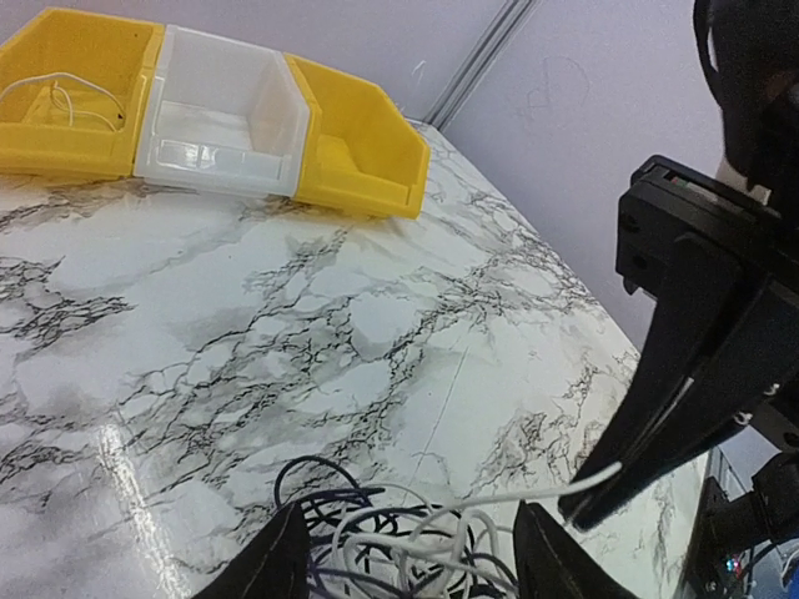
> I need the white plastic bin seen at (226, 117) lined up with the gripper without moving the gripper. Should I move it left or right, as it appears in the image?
Right
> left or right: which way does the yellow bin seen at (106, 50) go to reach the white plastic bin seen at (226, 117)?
Right
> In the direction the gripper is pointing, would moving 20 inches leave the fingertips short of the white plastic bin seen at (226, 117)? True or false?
False
